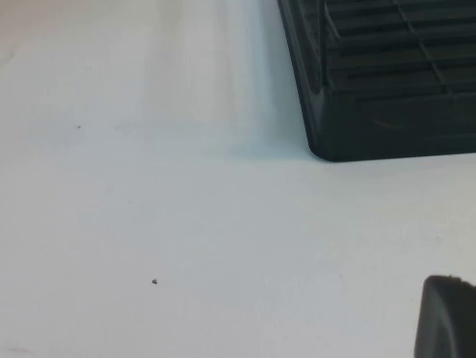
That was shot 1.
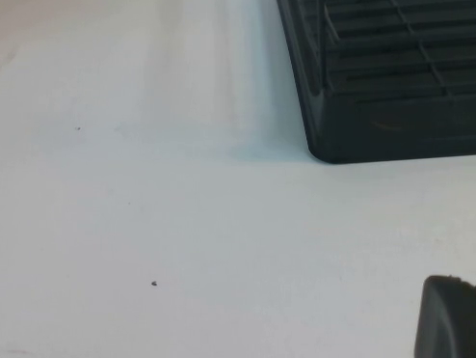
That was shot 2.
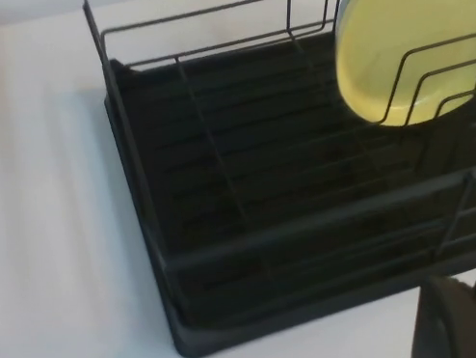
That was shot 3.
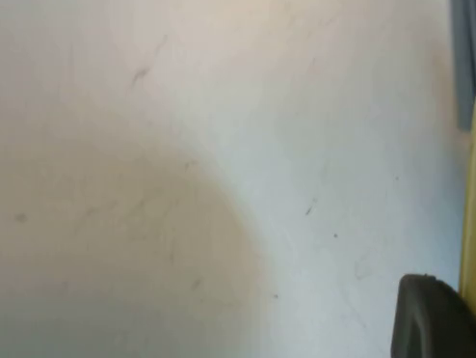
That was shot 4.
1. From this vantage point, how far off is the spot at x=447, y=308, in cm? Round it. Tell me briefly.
Somewhere near 10cm.
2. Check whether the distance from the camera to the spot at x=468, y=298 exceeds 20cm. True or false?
false
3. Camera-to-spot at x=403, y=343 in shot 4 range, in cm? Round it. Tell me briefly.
Roughly 11cm from the viewpoint.
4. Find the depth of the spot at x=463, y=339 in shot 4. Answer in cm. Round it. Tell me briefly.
Maybe 9cm.
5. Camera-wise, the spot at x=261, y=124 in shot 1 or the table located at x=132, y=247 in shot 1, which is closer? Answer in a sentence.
The table located at x=132, y=247 in shot 1 is the nearer one.
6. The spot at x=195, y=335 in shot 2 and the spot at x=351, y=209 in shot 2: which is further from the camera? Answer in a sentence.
The spot at x=351, y=209 in shot 2 is the more distant one.
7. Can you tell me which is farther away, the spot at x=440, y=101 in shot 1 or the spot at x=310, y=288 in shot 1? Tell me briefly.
the spot at x=440, y=101 in shot 1
